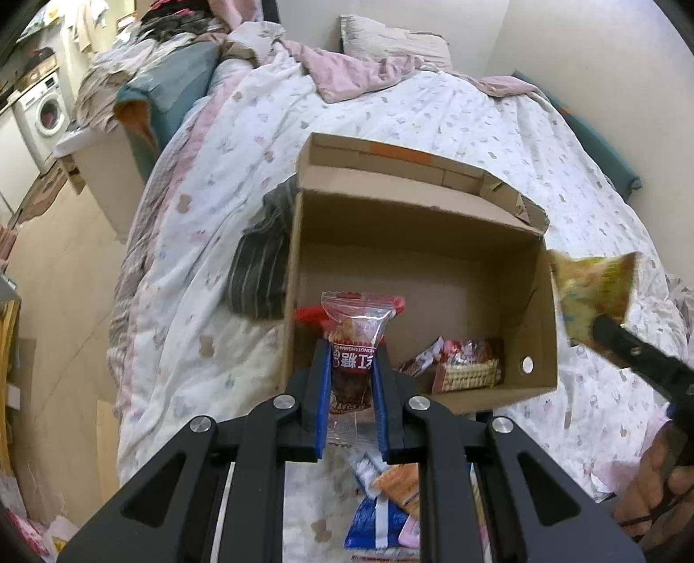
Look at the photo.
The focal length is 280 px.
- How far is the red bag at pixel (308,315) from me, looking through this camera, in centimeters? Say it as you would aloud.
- Twenty-five centimetres.
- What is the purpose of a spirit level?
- A spirit level is used to check whether a surface is perfectly horizontal or vertical.
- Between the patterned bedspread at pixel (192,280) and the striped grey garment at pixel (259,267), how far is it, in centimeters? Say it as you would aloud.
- Ten centimetres.
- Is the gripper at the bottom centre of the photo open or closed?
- Partly closed
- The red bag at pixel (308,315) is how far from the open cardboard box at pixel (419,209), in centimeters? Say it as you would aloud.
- Fourteen centimetres.
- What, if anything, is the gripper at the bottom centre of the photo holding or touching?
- A dark red and clear plastic packet
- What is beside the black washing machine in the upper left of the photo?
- The washing machine in the upper left is white, not black.
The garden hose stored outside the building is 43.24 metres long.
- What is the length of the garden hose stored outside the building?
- The garden hose is 43.24 metres long.
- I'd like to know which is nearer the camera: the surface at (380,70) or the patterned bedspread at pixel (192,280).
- The patterned bedspread at pixel (192,280).
